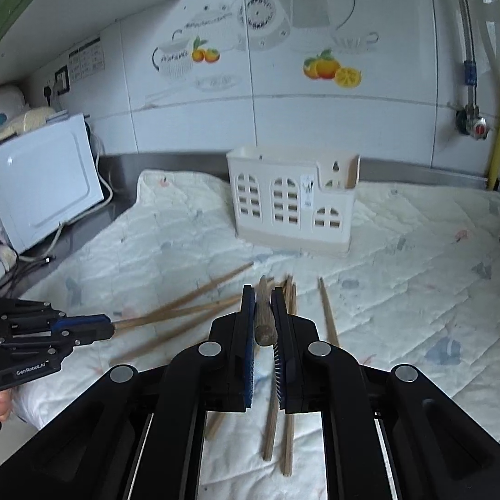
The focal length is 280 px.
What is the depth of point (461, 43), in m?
0.302
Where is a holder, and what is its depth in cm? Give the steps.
Pixel: (289, 205)
Opposite edges: (288, 249), (294, 148)
Size in pixels = √((294 - 288)² + (249 - 148)²) = 101 px
True size ≈ 16.1 cm
Depth = focal length × true size / size in pixels = 280 × 16.1 / 101 = 44.6 cm
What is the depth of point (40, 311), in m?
0.207
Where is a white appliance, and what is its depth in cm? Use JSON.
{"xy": [38, 187], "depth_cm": 50.2}
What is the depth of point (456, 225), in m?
0.416
